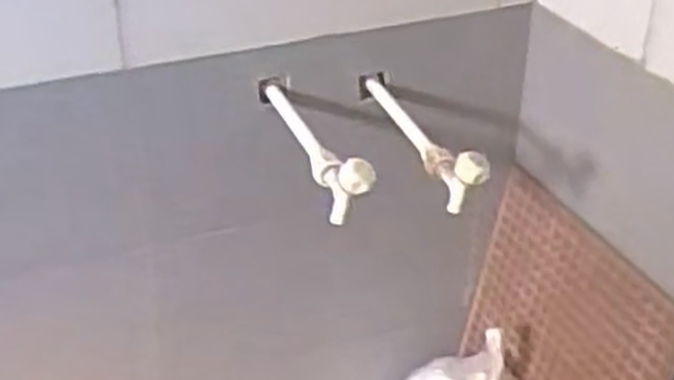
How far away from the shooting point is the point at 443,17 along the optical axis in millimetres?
1584

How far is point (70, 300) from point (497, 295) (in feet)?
2.355

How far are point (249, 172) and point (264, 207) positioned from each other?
0.067 m

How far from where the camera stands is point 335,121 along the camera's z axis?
5.080ft

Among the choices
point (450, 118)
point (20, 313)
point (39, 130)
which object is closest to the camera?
point (39, 130)

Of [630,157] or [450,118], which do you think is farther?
[450,118]

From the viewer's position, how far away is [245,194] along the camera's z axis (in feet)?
5.314

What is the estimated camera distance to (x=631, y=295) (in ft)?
5.150

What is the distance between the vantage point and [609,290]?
161.7cm

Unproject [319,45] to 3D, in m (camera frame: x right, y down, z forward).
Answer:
(-0.026, -0.211, 1.505)

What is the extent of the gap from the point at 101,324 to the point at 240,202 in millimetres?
303

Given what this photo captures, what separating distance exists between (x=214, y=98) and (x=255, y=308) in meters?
0.395

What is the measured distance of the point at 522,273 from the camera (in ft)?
5.781

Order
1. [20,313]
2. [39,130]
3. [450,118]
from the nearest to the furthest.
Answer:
[39,130]
[20,313]
[450,118]

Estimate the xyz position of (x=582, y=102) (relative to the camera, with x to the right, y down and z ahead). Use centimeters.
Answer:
(38.5, -13.6, 162.1)

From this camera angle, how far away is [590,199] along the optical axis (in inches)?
65.84

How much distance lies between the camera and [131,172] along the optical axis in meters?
1.549

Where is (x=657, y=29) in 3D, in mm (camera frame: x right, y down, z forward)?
(441, -221, 1426)

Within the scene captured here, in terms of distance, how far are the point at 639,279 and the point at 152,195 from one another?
0.747 meters

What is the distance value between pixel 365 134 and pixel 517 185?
38.7 centimetres

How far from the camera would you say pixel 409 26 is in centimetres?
155.6

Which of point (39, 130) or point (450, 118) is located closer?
point (39, 130)
